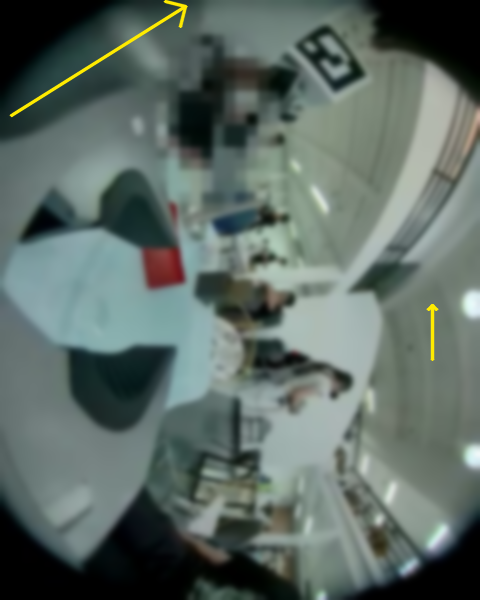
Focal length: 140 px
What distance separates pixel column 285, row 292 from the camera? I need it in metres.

Around 1.84 m.

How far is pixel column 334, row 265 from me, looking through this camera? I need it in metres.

Around 2.48 m.

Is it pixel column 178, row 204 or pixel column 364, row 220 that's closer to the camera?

Pixel column 178, row 204.

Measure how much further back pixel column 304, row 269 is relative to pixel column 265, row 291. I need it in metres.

Around 0.74 m.

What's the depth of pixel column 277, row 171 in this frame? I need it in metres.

Around 3.97 m.

